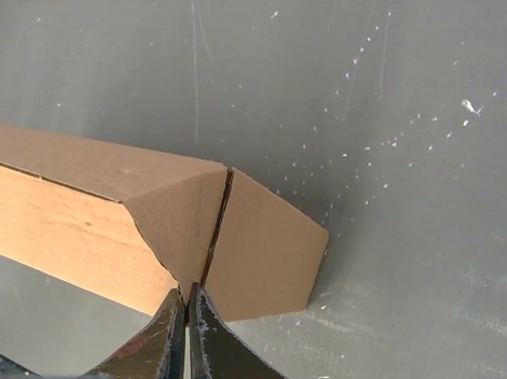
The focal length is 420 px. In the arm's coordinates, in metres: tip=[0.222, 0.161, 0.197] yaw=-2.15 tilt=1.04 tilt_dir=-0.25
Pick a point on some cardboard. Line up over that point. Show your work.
Cardboard: at (236, 242)
Where the gripper would land: (279, 287)
Offset right in the image ≈ -0.001 m
Offset up in the image ≈ 0.021 m
Image right, in the arm's axes = (cos(yaw), sin(yaw)) = (cos(-2.15), sin(-2.15)) = (-0.547, -0.837)
Image up, in the arm's axes = (-sin(yaw), cos(yaw)) = (0.837, -0.547)
Move = offset right · image right + offset up · image up = -0.001 · (-0.547, -0.837) + 0.021 · (0.837, -0.547) = (0.018, -0.011) m
Target = tip + move = (0.222, 0.161) + (0.018, -0.011) = (0.240, 0.150) m
Length of the move = √(0.018² + (-0.011)²) = 0.021 m
Lined up to begin with (within 0.02 m)? 0.021 ≥ 0.02, so no
